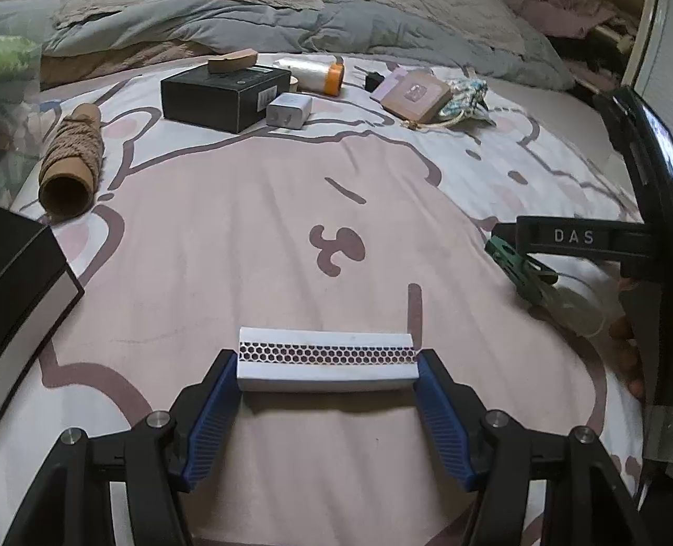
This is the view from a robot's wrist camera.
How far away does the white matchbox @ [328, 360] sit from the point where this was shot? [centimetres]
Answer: 11.5cm.
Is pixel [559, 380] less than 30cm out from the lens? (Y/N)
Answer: Y.
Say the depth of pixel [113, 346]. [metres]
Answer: 0.117m.
